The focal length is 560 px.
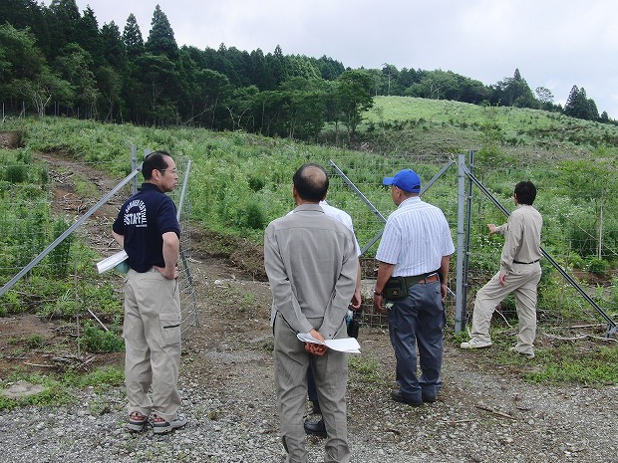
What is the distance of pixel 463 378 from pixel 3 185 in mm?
12012

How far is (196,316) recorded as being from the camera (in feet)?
24.1

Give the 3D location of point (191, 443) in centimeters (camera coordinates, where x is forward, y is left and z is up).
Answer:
(436, 92, -166)

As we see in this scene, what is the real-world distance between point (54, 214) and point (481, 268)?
8.94 m

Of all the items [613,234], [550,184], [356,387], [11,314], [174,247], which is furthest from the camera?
[550,184]

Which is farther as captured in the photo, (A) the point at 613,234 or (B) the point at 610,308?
(A) the point at 613,234

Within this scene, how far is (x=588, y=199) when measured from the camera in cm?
1152

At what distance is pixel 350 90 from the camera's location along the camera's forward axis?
205ft

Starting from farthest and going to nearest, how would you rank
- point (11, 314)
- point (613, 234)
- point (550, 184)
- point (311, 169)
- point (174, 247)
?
point (550, 184) > point (613, 234) > point (11, 314) > point (174, 247) > point (311, 169)

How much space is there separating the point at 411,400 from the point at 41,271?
5965mm

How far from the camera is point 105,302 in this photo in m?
7.60

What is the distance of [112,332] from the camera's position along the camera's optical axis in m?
6.43

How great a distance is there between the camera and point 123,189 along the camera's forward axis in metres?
15.2

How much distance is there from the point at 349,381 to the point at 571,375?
7.67 ft

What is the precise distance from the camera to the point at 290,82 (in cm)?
6960

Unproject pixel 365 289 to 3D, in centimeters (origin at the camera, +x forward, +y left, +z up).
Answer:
(808, -81, -84)

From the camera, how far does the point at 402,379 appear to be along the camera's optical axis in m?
5.17

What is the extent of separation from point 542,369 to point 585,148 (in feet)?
144

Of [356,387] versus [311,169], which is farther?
[356,387]

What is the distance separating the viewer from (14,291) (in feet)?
24.6

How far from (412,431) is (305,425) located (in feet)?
2.98

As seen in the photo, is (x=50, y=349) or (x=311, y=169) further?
(x=50, y=349)

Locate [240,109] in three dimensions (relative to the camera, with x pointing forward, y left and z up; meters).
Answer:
(64.42, 7.88, 14.14)
